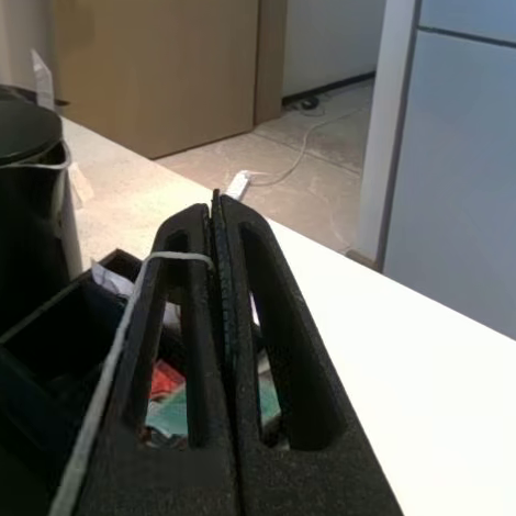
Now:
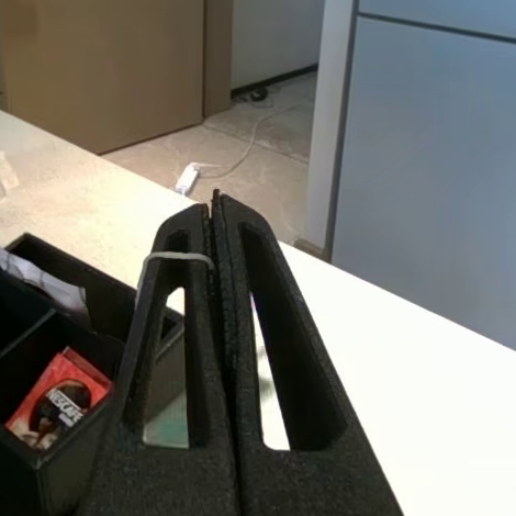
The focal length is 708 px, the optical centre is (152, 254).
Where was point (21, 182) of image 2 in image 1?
[96, 194]
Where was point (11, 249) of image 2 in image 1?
[105, 264]
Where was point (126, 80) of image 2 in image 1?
[179, 87]
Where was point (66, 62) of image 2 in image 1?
[121, 68]
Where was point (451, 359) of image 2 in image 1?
out of view
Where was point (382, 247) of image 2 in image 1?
[437, 261]
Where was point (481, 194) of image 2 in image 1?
out of view
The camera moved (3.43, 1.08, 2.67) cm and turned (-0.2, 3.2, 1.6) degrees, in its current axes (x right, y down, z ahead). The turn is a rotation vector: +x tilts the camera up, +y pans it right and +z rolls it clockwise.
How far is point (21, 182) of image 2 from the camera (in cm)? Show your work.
In image 1: (96, 194)
Lens distortion: small
Without the rotation = (96, 194) rotated by (0.2, -3.2, -1.6) degrees = (54, 193)
Parallax in x = 54 - 21 = 33 px
Pixels from centre = 54 - 152 = -98 px
Depth = (focal length * move right - pixels from centre * move ahead) / parallax = (708 * 3.43 - (-98) * 2.67) / 33 = (2428.44 - (-261.66)) / 33 = 2690.1 / 33 = 81.5 cm
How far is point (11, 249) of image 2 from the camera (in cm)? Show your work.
In image 1: (105, 264)
Lens distortion: small
Without the rotation = (105, 264) rotated by (0.2, -3.2, -1.6) degrees = (65, 263)
Parallax in x = 65 - 11 = 54 px
Pixels from centre = 65 - 152 = -87 px
Depth = (focal length * move right - pixels from centre * move ahead) / parallax = (708 * 3.43 - (-87) * 2.67) / 54 = (2428.44 - (-232.29)) / 54 = 2660.73 / 54 = 49.3 cm
